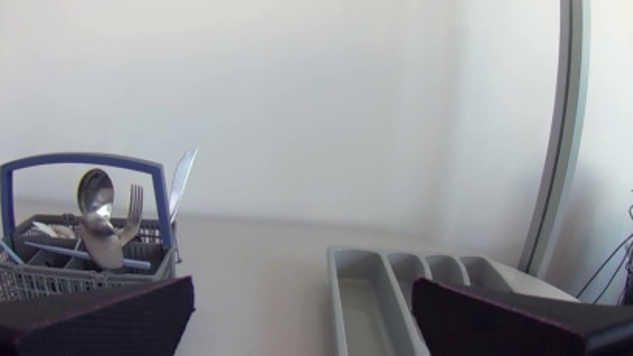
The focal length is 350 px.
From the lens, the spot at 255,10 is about 27.2 inches away.
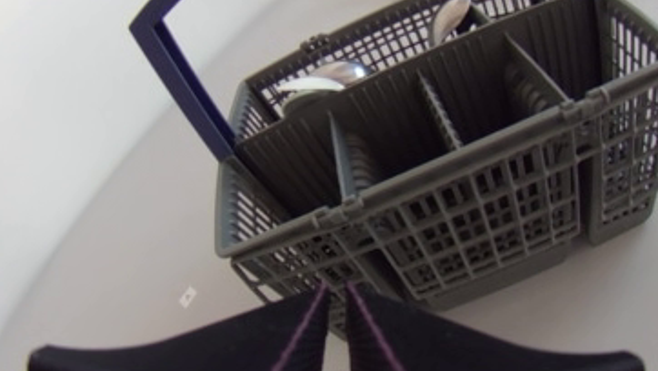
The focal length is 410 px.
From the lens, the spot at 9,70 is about 18.5 inches away.
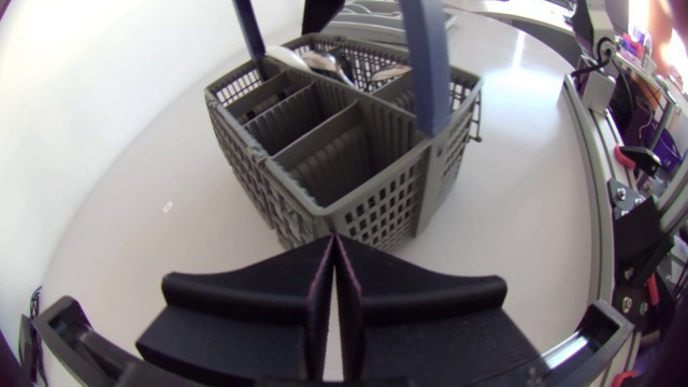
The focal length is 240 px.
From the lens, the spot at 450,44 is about 17.6 inches away.
